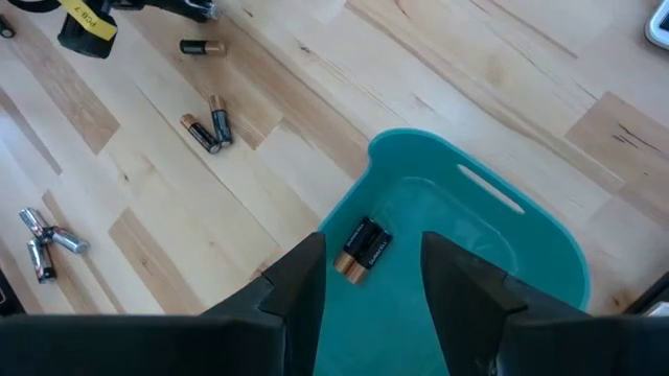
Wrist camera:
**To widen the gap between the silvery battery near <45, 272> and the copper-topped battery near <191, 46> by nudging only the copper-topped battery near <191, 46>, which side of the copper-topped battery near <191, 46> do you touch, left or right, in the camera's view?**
Left

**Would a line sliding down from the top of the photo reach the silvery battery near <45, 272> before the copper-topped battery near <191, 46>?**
No

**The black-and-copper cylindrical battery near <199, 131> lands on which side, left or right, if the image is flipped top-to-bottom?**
Left

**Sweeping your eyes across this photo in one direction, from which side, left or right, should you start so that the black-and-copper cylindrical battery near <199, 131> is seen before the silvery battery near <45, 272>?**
Right

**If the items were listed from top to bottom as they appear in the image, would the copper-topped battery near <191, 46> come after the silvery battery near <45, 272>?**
No

